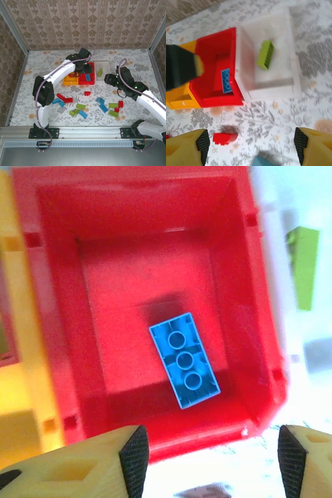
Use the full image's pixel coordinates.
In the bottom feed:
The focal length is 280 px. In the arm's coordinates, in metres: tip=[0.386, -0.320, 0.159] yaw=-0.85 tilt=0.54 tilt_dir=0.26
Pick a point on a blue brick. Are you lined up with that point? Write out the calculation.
Blue brick: at (184, 360)
Where the gripper would land: (172, 388)
Offset right in the image ≈ 0.009 m
Offset up in the image ≈ 0.020 m
Image right, in the arm's axes = (cos(yaw), sin(yaw)) = (cos(-0.85), sin(-0.85)) = (0.660, -0.751)
Image up, in the arm's axes = (-sin(yaw), cos(yaw)) = (0.751, 0.660)
Move = offset right * image right + offset up * image up = 0.009 * (0.660, -0.751) + 0.020 * (0.751, 0.660) = (0.021, 0.006) m
Goal = tip + move = (0.386, -0.320) + (0.021, 0.006) = (0.407, -0.314) m
Distance to move = sqrt(0.021^2 + 0.006^2) = 0.022 m
Lined up (within 0.02 m)? 0.022 >= 0.02, so no
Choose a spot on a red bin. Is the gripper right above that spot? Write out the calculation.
Red bin: at (56, 309)
Where the gripper would land: (172, 388)
Offset right in the image ≈ -0.063 m
Offset up in the image ≈ 0.050 m
Image right, in the arm's axes = (cos(yaw), sin(yaw)) = (cos(-0.85), sin(-0.85)) = (0.660, -0.751)
Image up, in the arm's axes = (-sin(yaw), cos(yaw)) = (0.751, 0.660)
Move = offset right * image right + offset up * image up = -0.063 * (0.660, -0.751) + 0.050 * (0.751, 0.660) = (-0.004, 0.080) m
Goal = tip + move = (0.386, -0.320) + (-0.004, 0.080) = (0.382, -0.240) m
Distance to move = sqrt((-0.004)^2 + 0.080^2) = 0.080 m
Lined up (within 0.02 m)? 0.080 >= 0.02, so no
